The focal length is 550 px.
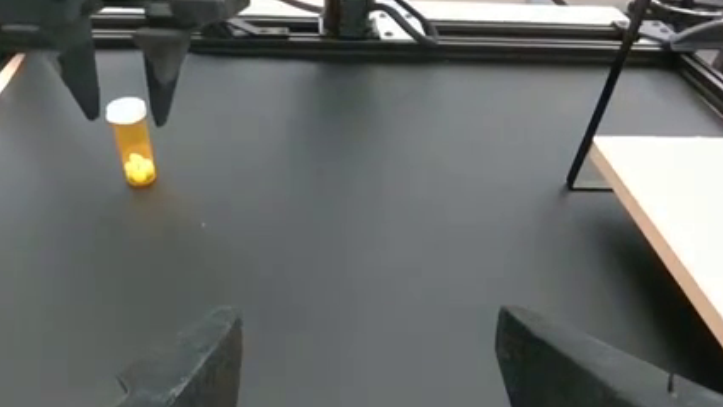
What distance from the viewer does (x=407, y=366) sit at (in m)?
0.304

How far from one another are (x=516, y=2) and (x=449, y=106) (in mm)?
2801

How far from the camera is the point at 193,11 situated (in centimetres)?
31.5

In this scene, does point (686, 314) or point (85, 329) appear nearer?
point (85, 329)

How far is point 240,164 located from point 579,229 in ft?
0.851

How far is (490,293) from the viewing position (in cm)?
35.3

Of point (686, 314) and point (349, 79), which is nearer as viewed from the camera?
point (686, 314)

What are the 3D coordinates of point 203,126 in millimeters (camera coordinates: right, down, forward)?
(-138, -66, 474)

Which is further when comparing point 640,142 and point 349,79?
point 349,79

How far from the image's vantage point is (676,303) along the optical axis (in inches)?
14.21

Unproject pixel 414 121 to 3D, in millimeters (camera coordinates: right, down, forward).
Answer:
(46, -73, 507)

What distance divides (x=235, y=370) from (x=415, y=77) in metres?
0.512

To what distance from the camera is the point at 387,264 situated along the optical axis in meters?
0.365

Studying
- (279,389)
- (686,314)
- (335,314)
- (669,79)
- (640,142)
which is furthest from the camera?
(669,79)

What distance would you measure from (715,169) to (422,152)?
206 millimetres

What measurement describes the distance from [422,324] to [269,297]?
9.4cm

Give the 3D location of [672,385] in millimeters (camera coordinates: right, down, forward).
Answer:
(40, 24, 73)

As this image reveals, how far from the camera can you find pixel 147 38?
335mm

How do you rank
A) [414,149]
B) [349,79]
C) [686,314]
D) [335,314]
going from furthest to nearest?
[349,79] > [414,149] > [686,314] > [335,314]

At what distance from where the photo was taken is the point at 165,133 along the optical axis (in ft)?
1.510

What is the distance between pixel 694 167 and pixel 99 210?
0.417 metres

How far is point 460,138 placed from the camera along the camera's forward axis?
0.492 m

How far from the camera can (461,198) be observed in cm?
42.6
